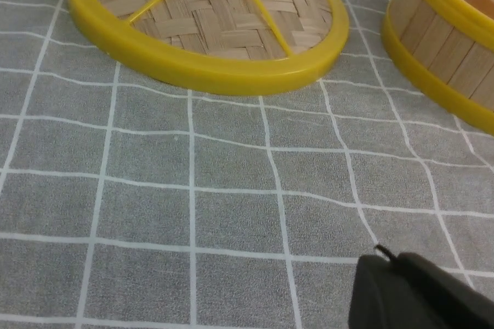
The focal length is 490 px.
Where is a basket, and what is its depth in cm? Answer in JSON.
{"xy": [455, 61], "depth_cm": 35.0}
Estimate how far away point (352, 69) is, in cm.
38.1
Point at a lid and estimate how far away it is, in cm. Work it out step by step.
Pixel: (204, 15)
Edges: (79, 29), (348, 29)
Span in the image = 348 - 79 = 269 px
True span ≈ 20.7 cm
Depth = focal length × true span / span in the image = 490 × 20.7 / 269 = 37.7 cm
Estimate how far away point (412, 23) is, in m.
0.378
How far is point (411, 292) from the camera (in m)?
0.097
